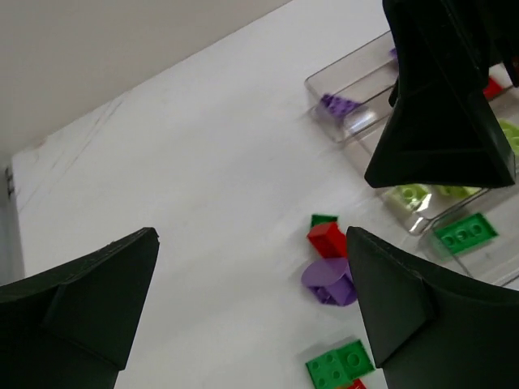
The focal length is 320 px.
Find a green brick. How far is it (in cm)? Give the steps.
Location: (469, 232)
Endpoints: (443, 243), (489, 224)
Apparent span = √((489 − 443)² + (243 − 224)²) = 50 px
Real span ≈ 5.5 cm
Depth = focal length × real span ÷ apparent span = 320 × 5.5 ÷ 50 = 35.2 cm
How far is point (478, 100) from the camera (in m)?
0.128
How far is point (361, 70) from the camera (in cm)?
46.8
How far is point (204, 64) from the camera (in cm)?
54.3
